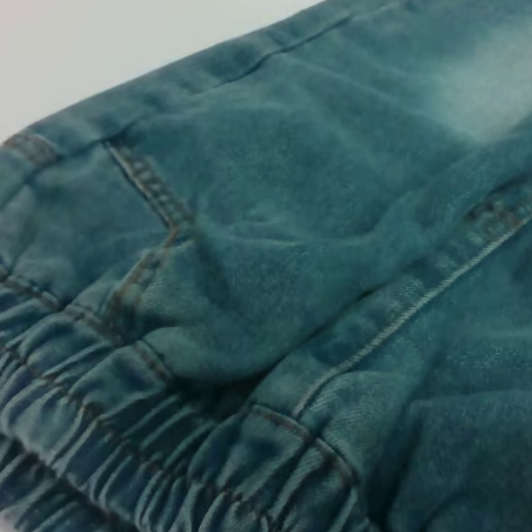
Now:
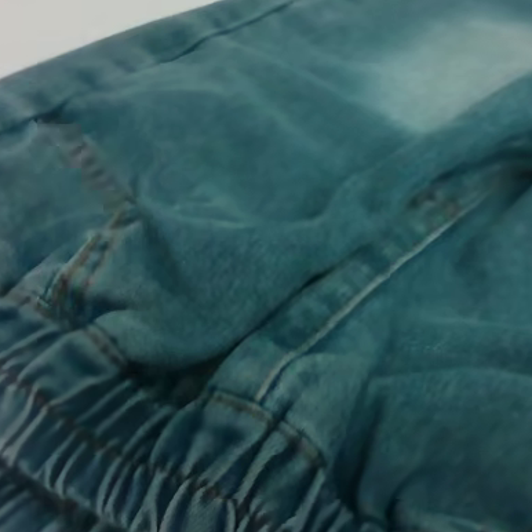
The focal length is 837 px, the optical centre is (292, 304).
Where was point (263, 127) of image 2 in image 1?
[322, 142]
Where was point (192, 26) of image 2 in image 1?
[254, 46]
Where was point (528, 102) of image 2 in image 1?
out of view
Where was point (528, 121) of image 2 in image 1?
out of view
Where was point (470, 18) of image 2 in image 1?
out of view
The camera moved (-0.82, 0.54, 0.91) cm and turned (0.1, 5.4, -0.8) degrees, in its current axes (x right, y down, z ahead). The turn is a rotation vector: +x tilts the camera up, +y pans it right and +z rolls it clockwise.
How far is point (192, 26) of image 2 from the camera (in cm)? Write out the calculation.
In image 1: (254, 46)
Lens distortion: small
With the camera's turn undone = (254, 46) rotated by (-0.1, -5.4, 0.8) degrees = (178, 44)
Parallax in y = 44 − 26 = 18 px
Pixels from centre = 44 − 304 = -260 px
Depth = (focal length × move down − pixels from centre × move ahead) ÷ parallax = (837 × 0.54 − (-260) × 0.91) ÷ 18 = (451.98 − (-236.6)) ÷ 18 = 688.58 ÷ 18 = 38.3 cm
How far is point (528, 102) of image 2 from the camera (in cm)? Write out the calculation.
In image 1: out of view, so can't triangulate
Estimated depth ≈ 34.5 cm
